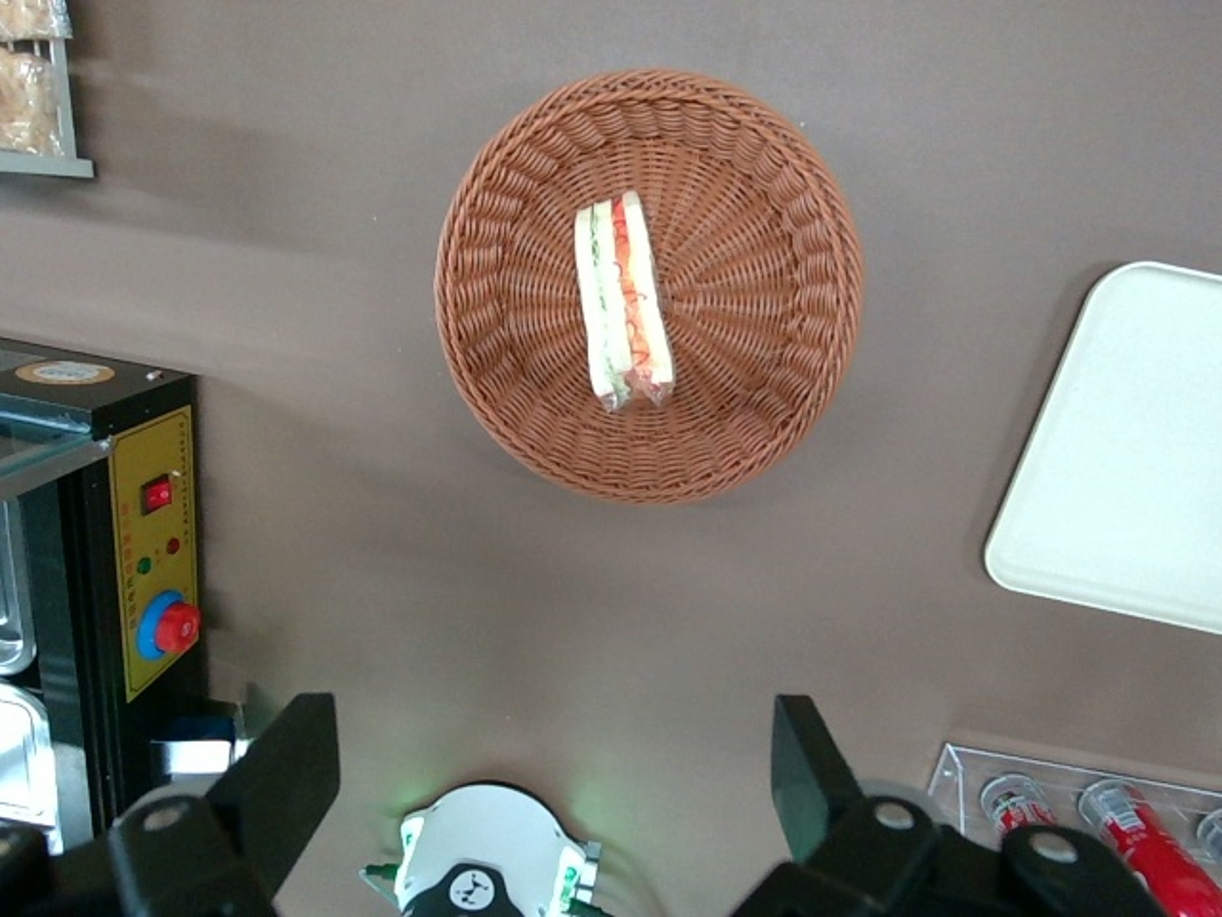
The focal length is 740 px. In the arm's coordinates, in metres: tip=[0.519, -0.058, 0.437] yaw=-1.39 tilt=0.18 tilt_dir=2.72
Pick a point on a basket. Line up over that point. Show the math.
Basket: pixel (757, 253)
Going straight down, the gripper lands at: (643, 397)
Offset right in the image: about 0.075 m
Offset up in the image: about 0.084 m
Image right, in the arm's axes = (cos(yaw), sin(yaw)) = (cos(-1.39), sin(-1.39)) = (0.180, -0.984)
Image up, in the arm's axes = (-sin(yaw), cos(yaw)) = (0.984, 0.180)
Move = offset right * image right + offset up * image up = 0.075 * (0.180, -0.984) + 0.084 * (0.984, 0.180) = (0.096, -0.059) m
New position = tip + move = (0.519, -0.058) + (0.096, -0.059) = (0.615, -0.117) m
Length of the move = sqrt(0.096^2 + (-0.059)^2) = 0.113 m
Lined up to begin with (within 0.02 m)? 0.113 >= 0.02, so no
